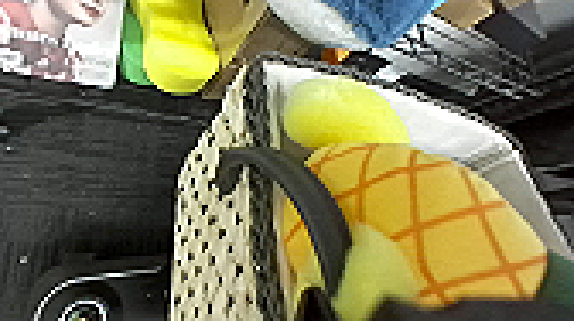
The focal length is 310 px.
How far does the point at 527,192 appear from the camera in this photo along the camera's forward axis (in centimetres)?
35.4

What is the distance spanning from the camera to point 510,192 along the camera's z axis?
0.363 metres

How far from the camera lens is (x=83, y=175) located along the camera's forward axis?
68.2 cm

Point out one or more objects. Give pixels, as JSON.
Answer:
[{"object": "basket", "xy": [216, 230]}, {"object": "dark floor", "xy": [87, 172]}, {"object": "yellow-orange pineapple plush", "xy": [428, 213]}]

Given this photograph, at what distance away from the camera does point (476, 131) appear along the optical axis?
1.194 feet
